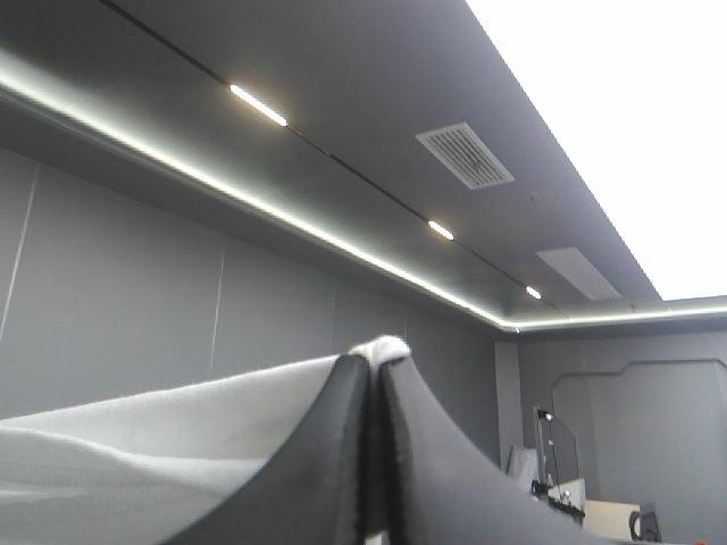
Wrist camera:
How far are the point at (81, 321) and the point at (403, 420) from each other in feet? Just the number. 7.1
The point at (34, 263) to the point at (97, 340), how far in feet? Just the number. 1.1
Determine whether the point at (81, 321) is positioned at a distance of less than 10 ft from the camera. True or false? True
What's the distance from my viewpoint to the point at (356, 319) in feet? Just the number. 11.1
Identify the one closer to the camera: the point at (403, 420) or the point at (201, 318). point at (403, 420)
